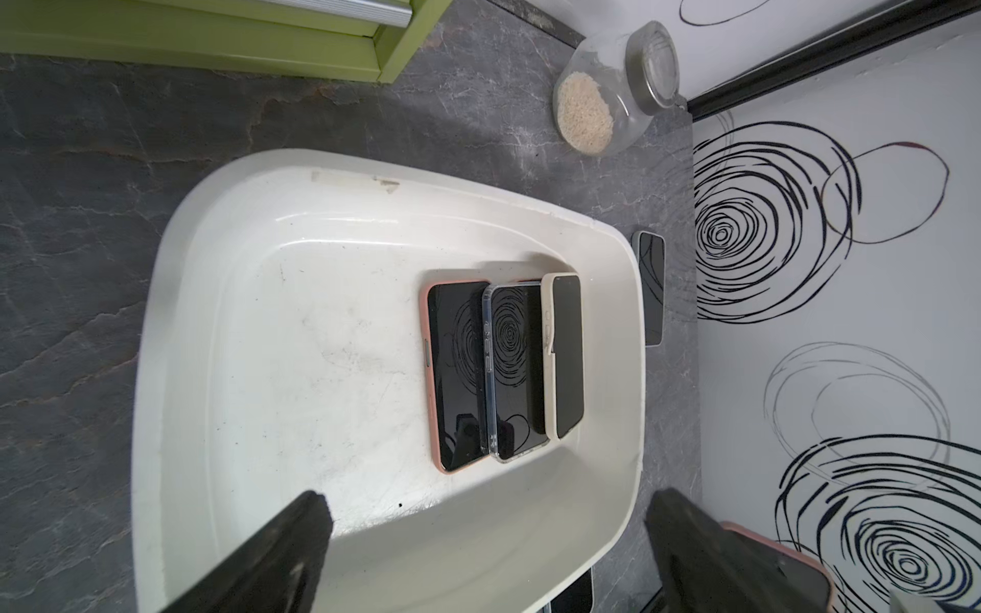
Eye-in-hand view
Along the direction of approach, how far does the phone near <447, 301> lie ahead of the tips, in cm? 19.2cm.
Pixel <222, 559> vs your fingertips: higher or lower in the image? Lower.
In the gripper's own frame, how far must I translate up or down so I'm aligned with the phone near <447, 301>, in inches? Down: 1.3in.
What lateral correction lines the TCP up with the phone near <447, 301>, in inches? Left: 1.3in.
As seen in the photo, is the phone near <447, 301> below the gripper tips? No.
